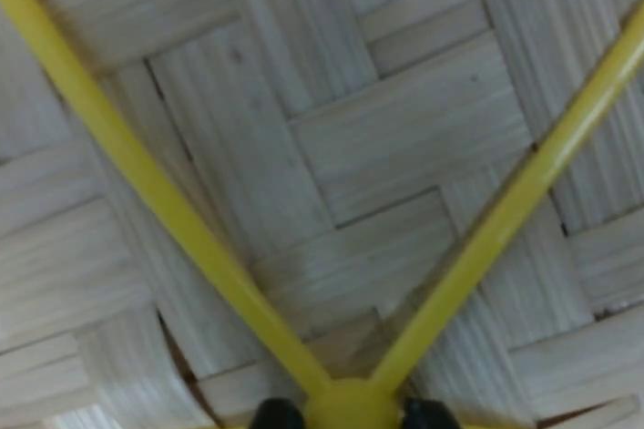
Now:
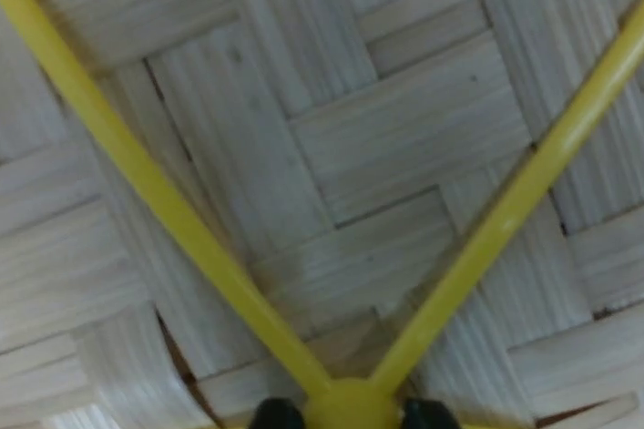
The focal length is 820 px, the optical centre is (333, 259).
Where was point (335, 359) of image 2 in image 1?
moved
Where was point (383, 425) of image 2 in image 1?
on the gripper
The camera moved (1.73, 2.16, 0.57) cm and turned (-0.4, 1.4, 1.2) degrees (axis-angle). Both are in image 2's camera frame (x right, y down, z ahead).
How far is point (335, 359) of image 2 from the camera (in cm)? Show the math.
Match in image 1: it moved, so can't triangulate
Estimated depth ≈ 11.6 cm
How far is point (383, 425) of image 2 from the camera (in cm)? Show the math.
Match in image 1: it moves with the camera, so can't triangulate
Estimated depth ≈ 11.0 cm
